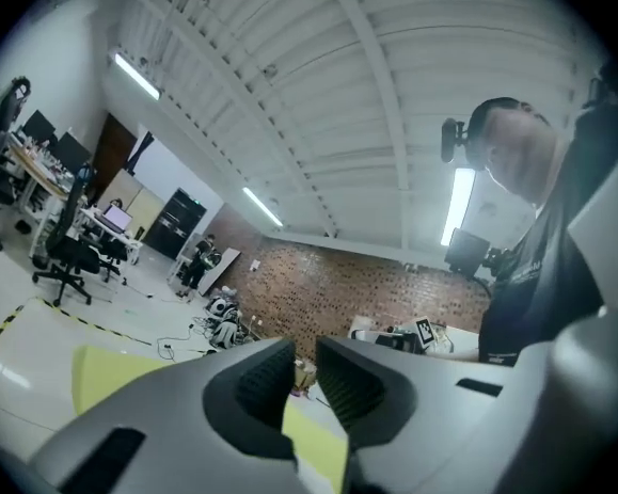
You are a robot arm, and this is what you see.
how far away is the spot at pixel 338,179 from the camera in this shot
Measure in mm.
Roughly 2446 mm from the viewpoint.
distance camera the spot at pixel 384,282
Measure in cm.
I'd say 267.0 cm.
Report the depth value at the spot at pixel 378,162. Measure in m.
1.882 m from the camera.
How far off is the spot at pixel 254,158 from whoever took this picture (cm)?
That's 275.2 cm.
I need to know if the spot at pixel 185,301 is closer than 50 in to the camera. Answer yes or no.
No
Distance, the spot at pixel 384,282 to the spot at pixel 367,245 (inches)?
That's roughly 32.9 in.
